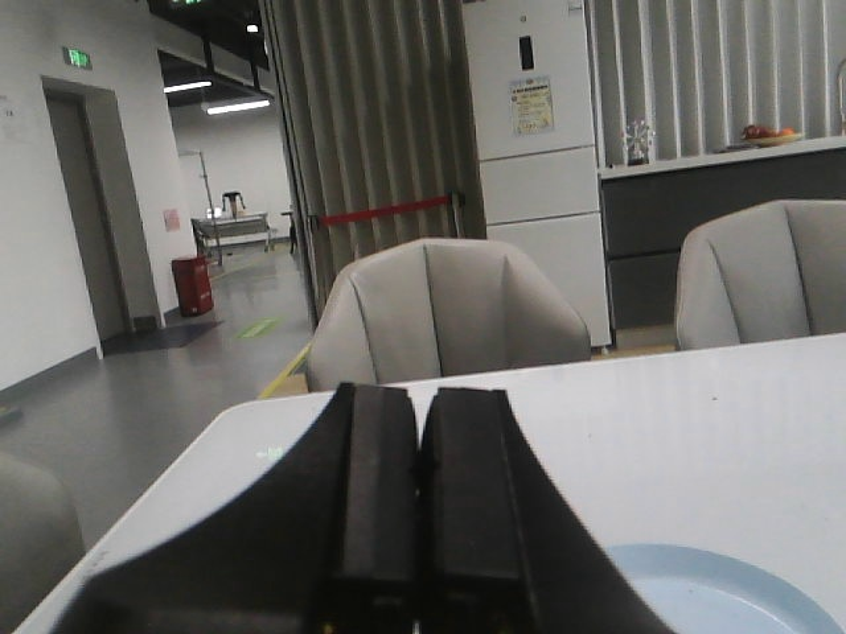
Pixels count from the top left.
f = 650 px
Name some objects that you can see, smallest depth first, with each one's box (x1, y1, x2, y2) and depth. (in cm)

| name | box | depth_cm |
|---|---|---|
| light blue plate | [608, 544, 845, 634] | 42.4 |
| beige upholstered chair | [0, 453, 83, 631] | 68.2 |
| beige upholstered chair | [675, 201, 846, 349] | 107.0 |
| beige upholstered chair | [307, 239, 590, 390] | 119.9 |

